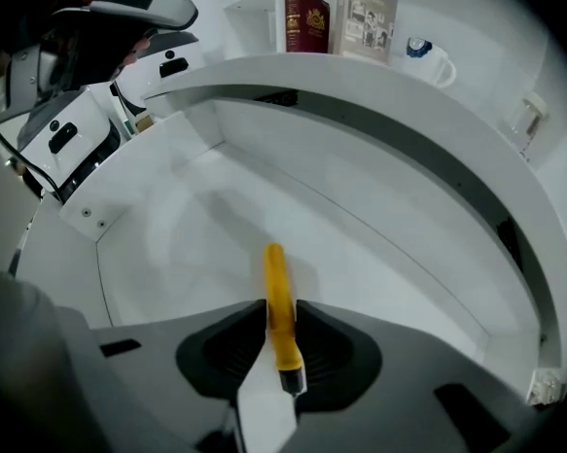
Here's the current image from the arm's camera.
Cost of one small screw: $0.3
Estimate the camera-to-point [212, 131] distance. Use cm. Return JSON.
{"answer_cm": 21.3}
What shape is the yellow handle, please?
It is long, slim and roughly cylindrical, with a rounded end.
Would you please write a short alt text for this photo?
A wrist-camera view of a gripper holding a yellow-handled tool over an empty-looking white compartment.
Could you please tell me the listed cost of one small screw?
$0.3
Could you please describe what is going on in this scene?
A gripper with dark fingertips is holding an object with a yellow handle above a white, box-like drawer or tray. A curved-looking white ledge runs behind it, with a dark red item, a white mug and other objects on top. White and black equipment is visible at the upper left.
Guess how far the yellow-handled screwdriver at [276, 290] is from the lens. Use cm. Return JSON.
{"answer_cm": 11.6}
